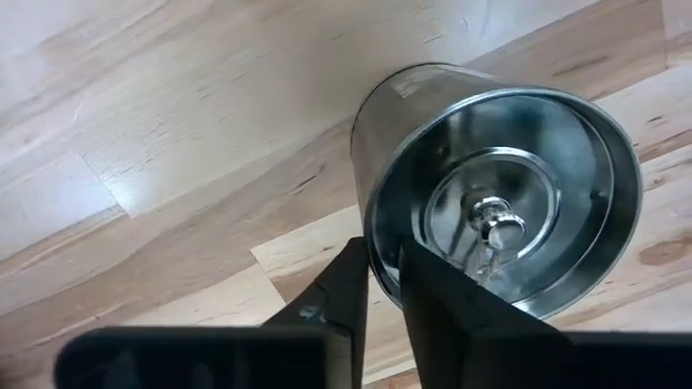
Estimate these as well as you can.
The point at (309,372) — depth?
That's 36 mm.

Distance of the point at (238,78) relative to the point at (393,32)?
That's roughly 62 mm.

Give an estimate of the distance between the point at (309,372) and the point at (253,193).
Around 134 mm.

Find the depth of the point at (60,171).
The camera is 160 mm from the point at (60,171).

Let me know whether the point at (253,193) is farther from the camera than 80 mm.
Yep

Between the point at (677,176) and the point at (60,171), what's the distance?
~278 mm

